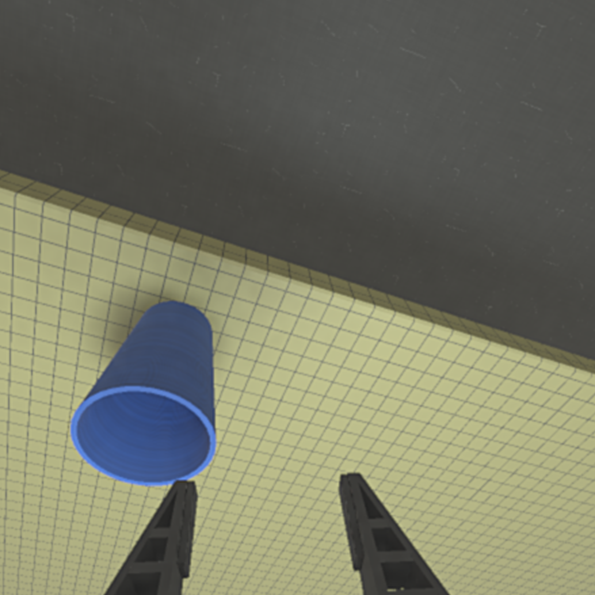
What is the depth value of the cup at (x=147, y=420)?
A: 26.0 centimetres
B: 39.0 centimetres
A
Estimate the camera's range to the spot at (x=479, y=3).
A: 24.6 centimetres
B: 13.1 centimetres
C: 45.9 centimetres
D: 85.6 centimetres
D
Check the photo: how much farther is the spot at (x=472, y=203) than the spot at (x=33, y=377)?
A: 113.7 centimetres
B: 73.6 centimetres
B
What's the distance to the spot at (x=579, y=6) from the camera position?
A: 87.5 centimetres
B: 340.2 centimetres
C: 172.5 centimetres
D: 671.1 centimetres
A
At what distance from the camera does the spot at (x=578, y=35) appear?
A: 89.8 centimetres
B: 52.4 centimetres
A
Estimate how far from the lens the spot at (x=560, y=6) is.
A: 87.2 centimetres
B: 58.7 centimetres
A
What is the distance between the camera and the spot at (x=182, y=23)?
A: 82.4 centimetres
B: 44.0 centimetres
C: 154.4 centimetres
A
